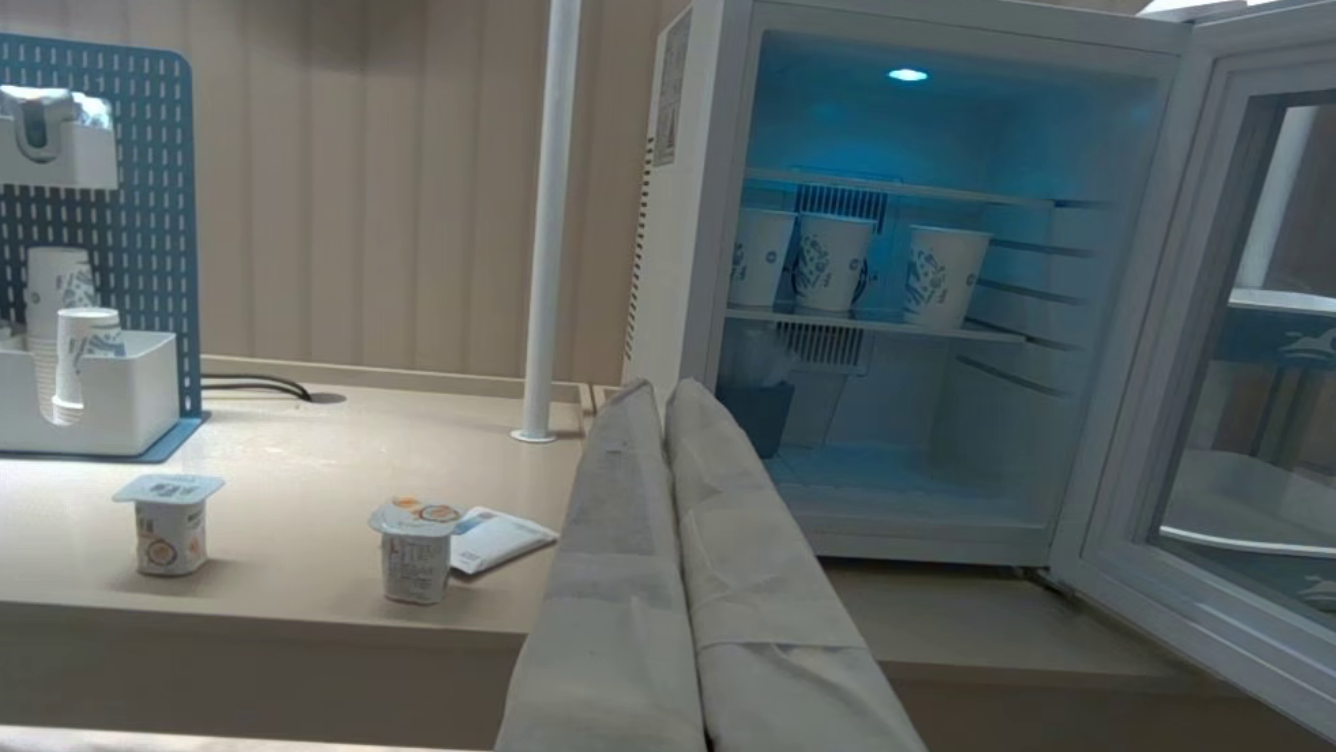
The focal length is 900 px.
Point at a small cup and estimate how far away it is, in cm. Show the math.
Position in the image: (411, 522)
Edge pixels: (397, 599), (419, 500)
Apparent size = sqrt((419 - 397)**2 + (599 - 500)**2) = 101 px
Actual size ~ 7.4 cm
Depth = focal length * actual size / apparent size = 900 * 7.4 / 101 = 65.9 cm
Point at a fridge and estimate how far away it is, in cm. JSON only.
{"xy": [1047, 247], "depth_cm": 79.0}
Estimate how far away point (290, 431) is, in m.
1.034
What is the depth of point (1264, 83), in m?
0.594
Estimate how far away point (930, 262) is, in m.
0.804
